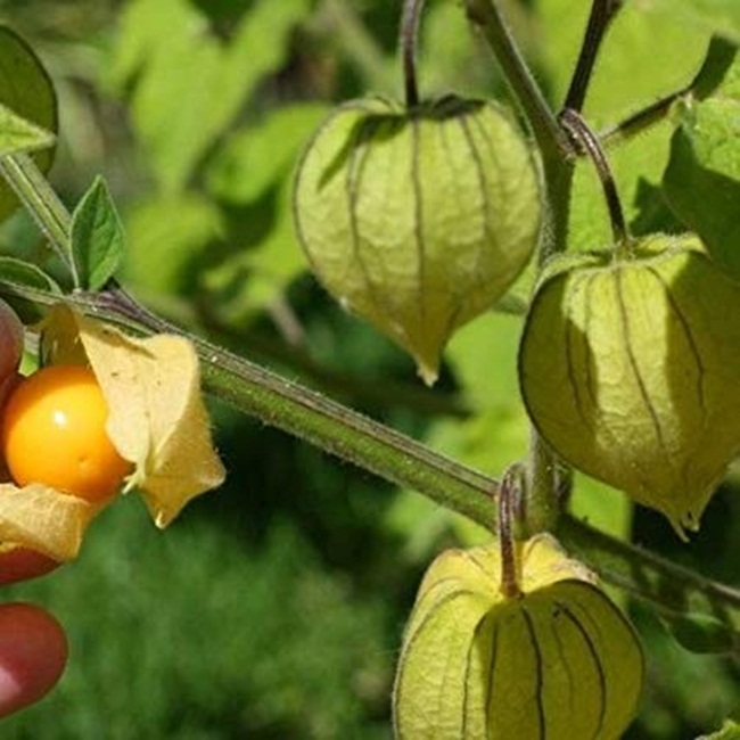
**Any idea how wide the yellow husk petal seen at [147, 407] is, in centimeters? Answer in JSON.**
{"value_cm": 1.4}

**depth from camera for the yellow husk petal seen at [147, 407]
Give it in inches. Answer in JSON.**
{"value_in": 16.3}

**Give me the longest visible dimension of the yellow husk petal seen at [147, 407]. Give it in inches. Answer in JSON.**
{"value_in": 1.2}

